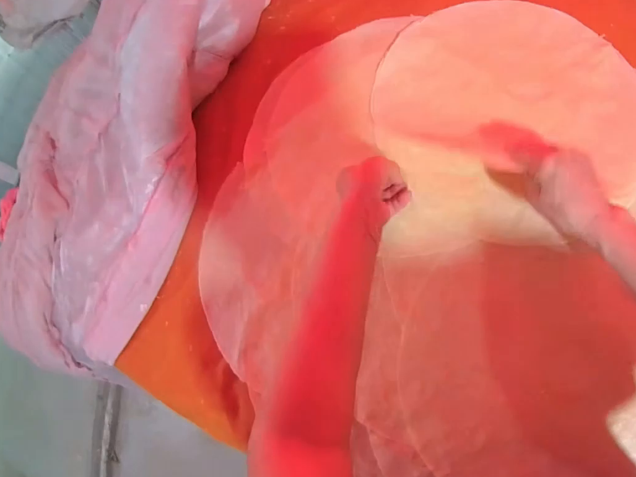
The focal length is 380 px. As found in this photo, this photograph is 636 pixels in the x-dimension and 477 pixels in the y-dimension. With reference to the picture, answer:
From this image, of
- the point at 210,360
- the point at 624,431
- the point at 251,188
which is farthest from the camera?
the point at 251,188

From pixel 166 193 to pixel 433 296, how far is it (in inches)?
14.76

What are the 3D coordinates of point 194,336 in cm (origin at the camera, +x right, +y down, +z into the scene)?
(-16.9, 12.3, 47.6)

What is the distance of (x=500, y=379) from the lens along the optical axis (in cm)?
34.1

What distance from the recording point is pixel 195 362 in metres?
0.46

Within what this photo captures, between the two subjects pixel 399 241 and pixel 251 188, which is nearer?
pixel 399 241

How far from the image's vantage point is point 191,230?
527 mm

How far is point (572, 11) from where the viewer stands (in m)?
0.41

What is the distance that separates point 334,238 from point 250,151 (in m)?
0.27

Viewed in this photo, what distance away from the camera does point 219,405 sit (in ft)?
1.44

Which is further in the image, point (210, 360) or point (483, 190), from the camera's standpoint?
point (210, 360)

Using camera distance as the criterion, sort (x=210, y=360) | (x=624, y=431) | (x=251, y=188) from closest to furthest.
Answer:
(x=624, y=431) < (x=210, y=360) < (x=251, y=188)

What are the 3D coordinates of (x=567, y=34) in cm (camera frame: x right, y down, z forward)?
(33.7, -31.7, 41.1)

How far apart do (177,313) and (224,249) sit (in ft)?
0.36

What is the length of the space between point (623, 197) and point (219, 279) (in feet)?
1.69

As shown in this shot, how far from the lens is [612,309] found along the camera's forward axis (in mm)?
313

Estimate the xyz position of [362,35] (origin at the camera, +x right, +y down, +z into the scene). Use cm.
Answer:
(5.0, -31.1, 52.3)

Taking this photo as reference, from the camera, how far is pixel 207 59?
54.0 cm

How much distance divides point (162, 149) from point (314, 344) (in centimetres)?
36.5

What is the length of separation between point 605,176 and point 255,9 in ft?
1.87

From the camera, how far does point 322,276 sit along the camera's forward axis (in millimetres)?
298

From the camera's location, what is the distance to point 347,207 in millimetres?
327

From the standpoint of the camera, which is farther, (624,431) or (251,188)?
(251,188)
